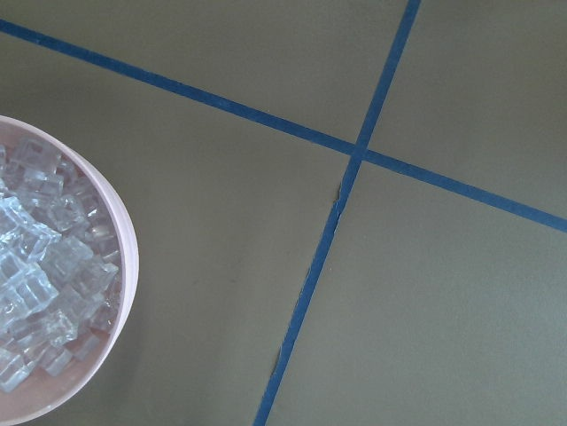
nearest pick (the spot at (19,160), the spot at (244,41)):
the spot at (19,160)
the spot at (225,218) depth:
35.0 cm
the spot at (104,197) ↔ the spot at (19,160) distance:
9.2 cm
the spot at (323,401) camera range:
35.5 cm
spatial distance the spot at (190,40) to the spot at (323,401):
32.9 cm
